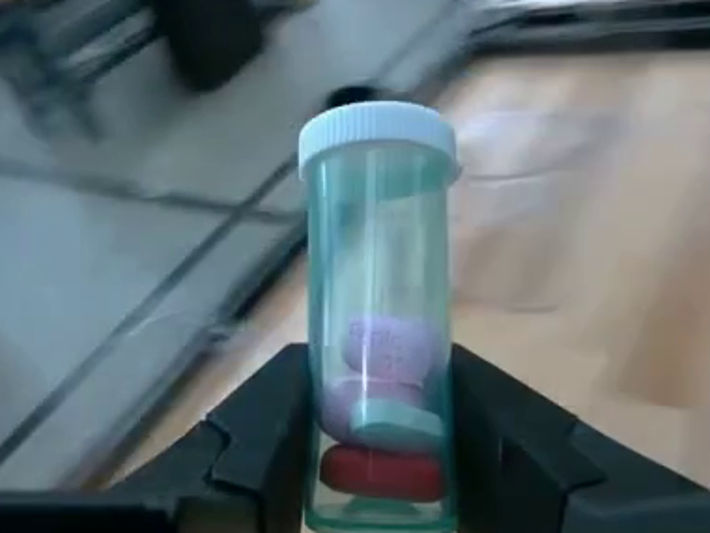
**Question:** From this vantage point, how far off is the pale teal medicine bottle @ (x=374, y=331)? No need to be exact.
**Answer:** About 4 in

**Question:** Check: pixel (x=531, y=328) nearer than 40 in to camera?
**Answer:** Yes

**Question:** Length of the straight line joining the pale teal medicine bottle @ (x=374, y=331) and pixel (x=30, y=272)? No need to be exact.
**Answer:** About 106 in

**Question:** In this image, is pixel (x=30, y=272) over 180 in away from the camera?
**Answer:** No

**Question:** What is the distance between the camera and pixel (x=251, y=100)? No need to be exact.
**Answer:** About 124 in

